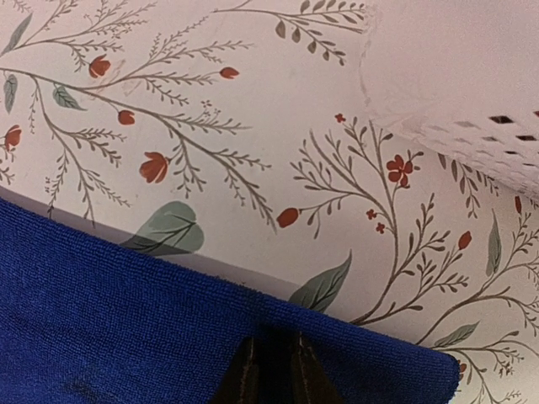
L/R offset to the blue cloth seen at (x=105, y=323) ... Left 2.4 inches
